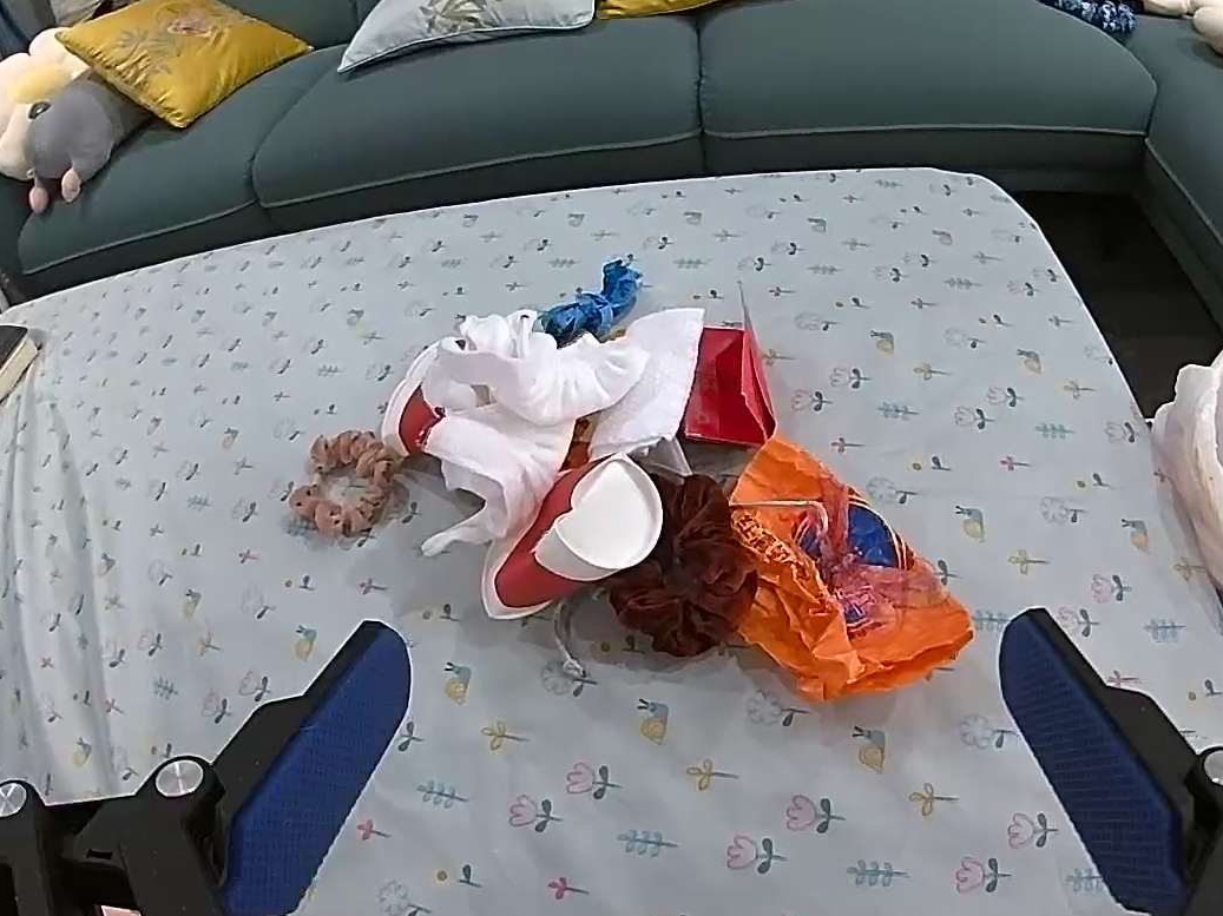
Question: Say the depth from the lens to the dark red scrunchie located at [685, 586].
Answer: Around 32.5 cm.

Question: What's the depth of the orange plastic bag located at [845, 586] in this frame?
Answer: That's 33.3 cm.

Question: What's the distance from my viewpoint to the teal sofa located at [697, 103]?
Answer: About 92.2 cm.

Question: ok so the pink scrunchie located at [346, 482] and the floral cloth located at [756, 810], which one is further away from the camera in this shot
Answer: I'd go with the pink scrunchie.

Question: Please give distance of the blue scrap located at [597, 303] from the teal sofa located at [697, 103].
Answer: Approximately 56.4 cm.

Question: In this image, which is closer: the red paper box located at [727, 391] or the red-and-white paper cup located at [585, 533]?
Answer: The red-and-white paper cup, by the look of it.

